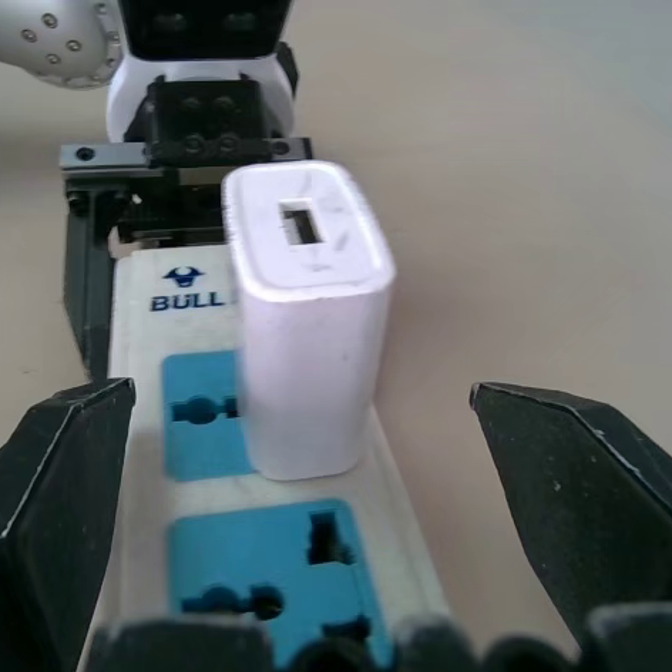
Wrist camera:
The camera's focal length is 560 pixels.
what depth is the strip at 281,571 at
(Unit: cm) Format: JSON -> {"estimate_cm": 10.0}
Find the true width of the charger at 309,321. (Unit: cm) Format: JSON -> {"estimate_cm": 2.5}
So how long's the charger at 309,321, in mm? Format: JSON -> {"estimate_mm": 65}
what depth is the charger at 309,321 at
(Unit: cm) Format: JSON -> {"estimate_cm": 9.3}
